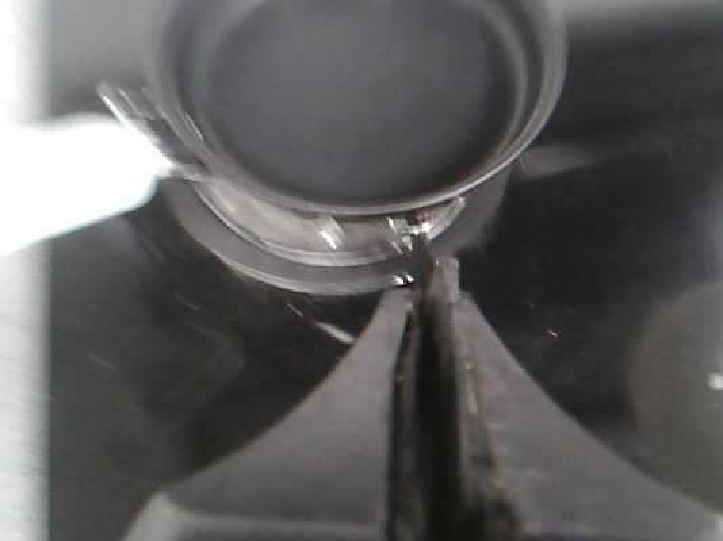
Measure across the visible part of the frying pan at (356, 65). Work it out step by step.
Real size ≈ 16.8 cm
Edges: (151, 56), (561, 77)
Size in pixels = sqrt((561 - 151)^2 + (77 - 56)^2) = 411 px
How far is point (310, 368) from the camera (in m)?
0.291
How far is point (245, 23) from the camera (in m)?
0.317
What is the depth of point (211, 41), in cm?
30.3
